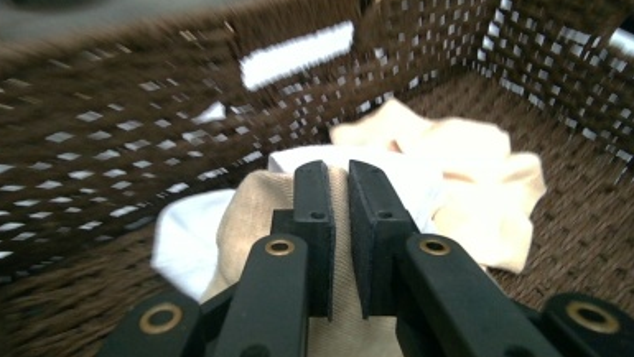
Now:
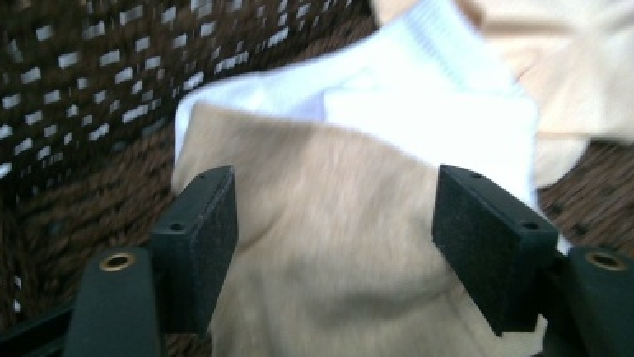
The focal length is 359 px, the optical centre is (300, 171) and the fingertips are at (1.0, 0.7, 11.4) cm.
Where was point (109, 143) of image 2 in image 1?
[95, 236]
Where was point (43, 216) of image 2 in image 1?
[25, 299]
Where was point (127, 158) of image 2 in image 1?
[110, 251]
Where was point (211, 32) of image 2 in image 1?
[197, 155]
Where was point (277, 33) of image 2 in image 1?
[249, 154]
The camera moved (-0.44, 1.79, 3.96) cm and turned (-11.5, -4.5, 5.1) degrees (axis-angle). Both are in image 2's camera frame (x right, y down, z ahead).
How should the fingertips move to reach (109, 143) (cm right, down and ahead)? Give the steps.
Match in image 1: (95, 236)
Lens distortion: small
Corrected for the turn = (95, 236) rotated by (11.5, 4.5, -5.1) degrees = (137, 178)
Parallax in y = 178 - 143 = 35 px
Pixels from centre = 178 - 171 = 7 px
Depth = (focal length * move down - pixels from centre * move ahead) / parallax = (359 * 1.79 - 7 * 3.96) / 35 = (642.61 - 27.72) / 35 = 614.89 / 35 = 17.6 cm
Right of the camera = (x - centre x) * depth / focal length = (109 - 300) * 17.6 / 359 = -9.4 cm
Down from the camera = (y - centre y) * depth / focal length = (143 - 171) * 17.6 / 359 = -1.4 cm
From the fingertips = (right, down, depth) - fingertips = (-9.4, -1.4, 17.6) - (1.0, 0.7, 11.4) = (-10.4, -2.1, 6.2) cm
Would the fingertips close on that exact spot? no
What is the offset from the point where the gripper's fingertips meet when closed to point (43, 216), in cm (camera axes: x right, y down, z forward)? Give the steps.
Match in image 1: (25, 299)
Lens distortion: small
Corrected for the turn = (25, 299) rotated by (11.5, 4.5, -5.1) degrees = (88, 238)
Parallax in x = 88 - 43 = 45 px
Pixels from centre = 88 - 300 = -212 px
Depth = (focal length * move right - pixels from centre * move ahead) / parallax = (359 * (-0.44) - (-212) * 3.96) / 45 = (-157.96 - (-839.52)) / 45 = 681.56 / 45 = 15.1 cm
Right of the camera = (x - centre x) * depth / focal length = (43 - 300) * 15.1 / 359 = -10.8 cm
Down from the camera = (y - centre y) * depth / focal length = (216 - 171) * 15.1 / 359 = 1.9 cm
From the fingertips = (right, down, depth) - fingertips = (-10.8, 1.9, 15.1) - (1.0, 0.7, 11.4) = (-11.8, 1.2, 3.7) cm
Would the fingertips close on that exact spot? no
